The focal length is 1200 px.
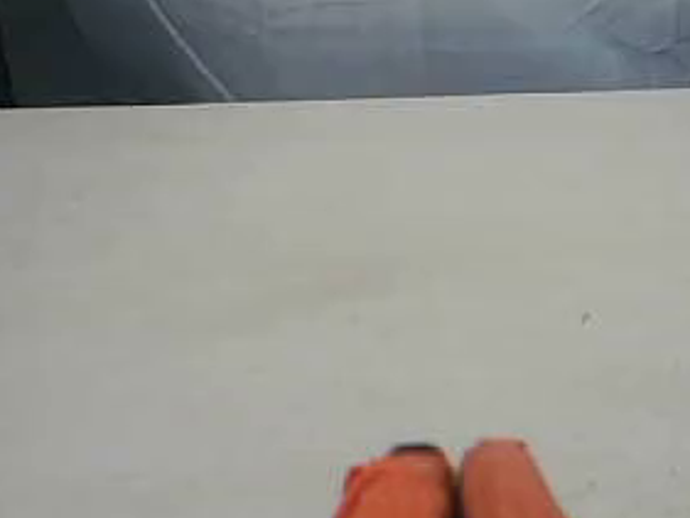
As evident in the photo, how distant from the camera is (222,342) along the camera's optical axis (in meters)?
0.505

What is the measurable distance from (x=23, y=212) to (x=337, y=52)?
10.55 inches

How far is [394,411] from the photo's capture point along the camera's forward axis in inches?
18.02

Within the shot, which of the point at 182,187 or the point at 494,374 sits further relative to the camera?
the point at 182,187

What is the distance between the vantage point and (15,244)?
1.925ft

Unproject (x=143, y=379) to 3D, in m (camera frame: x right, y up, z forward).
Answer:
(-0.079, -0.047, 0.486)

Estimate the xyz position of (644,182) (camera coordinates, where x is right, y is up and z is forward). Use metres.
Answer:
(0.153, 0.039, 0.608)

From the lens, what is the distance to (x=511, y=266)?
0.545 m

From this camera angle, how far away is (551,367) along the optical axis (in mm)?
476

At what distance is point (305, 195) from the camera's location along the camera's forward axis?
2.028 feet

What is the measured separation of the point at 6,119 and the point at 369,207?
0.814 feet

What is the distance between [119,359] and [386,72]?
1.215ft

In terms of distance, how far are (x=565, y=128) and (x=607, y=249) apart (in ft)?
0.455

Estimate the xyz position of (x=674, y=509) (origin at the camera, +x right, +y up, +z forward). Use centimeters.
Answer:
(11.0, -8.4, 40.2)

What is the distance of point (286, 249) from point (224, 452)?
14.8cm

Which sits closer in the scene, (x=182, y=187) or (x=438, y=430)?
(x=438, y=430)

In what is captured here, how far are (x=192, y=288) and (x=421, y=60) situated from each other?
319 millimetres

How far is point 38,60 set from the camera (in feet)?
2.837

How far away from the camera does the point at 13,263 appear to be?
1.873 ft

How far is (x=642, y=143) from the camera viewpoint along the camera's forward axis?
0.648 m
